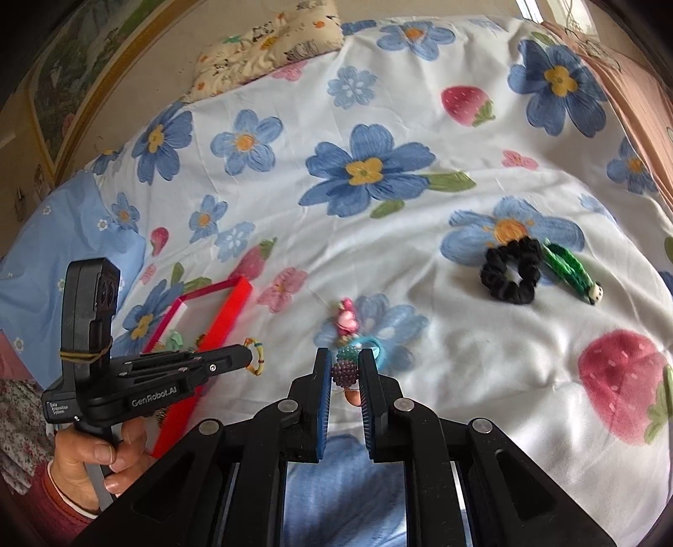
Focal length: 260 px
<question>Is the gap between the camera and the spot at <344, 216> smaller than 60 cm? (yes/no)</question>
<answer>Yes.</answer>
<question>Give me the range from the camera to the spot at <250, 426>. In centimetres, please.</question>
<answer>6.3</answer>
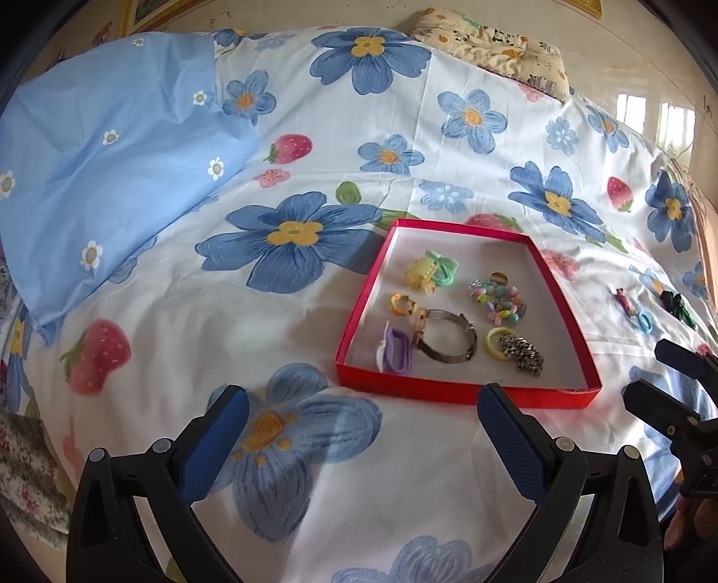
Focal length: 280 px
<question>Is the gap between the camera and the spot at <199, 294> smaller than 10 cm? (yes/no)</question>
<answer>No.</answer>
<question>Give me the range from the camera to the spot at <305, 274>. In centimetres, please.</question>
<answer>31.8</answer>
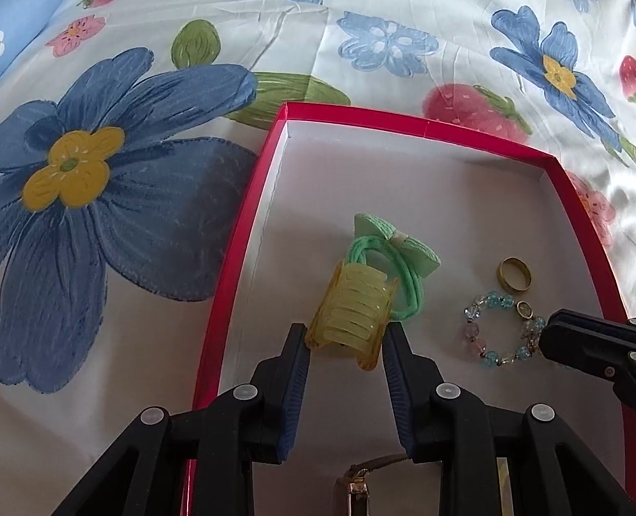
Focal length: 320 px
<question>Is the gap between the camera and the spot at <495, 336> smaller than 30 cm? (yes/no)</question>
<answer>Yes.</answer>
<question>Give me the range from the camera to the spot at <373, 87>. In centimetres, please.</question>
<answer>25.3</answer>
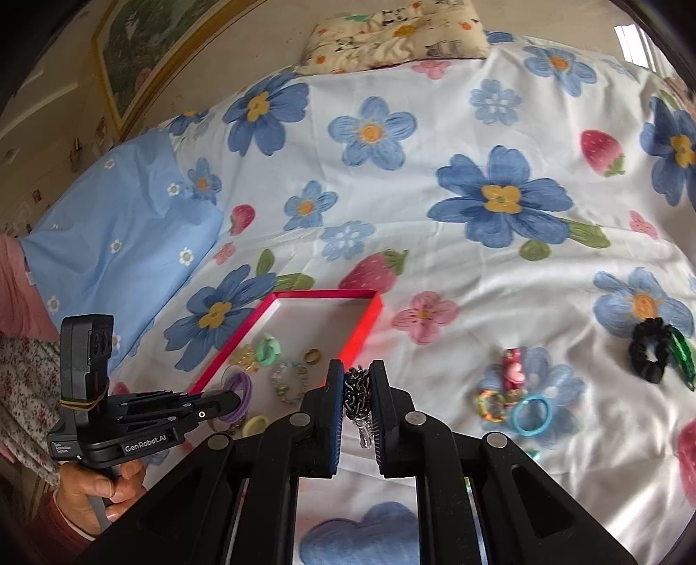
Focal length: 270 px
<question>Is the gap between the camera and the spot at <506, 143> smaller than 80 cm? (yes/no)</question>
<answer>Yes.</answer>
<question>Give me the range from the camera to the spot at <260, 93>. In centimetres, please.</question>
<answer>49.4</answer>
